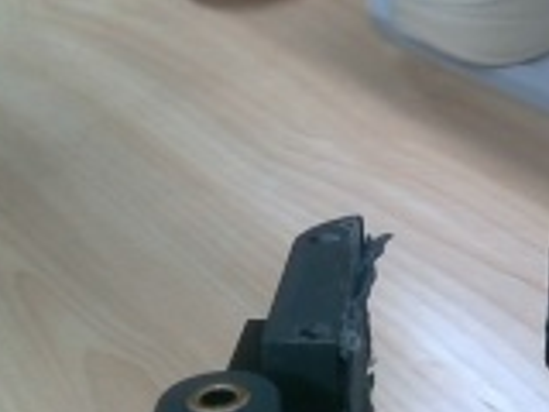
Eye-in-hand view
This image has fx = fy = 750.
> Quick one: depth of the spot at <461, 163> (millimetres)? A rough figure will do. Number only.
301
> Say whether the spot at <197, 128> is located less than 600 millimeters from the camera that shot this.
Yes.
> If I drew a straight line from the spot at <461, 163> to the spot at <392, 56>, how long would it be (millimetres)? A rough figure will do. Number only.
78
> Would you say the spot at <444, 348> or the spot at <392, 56> is farther from the camera?
spot at <392, 56>
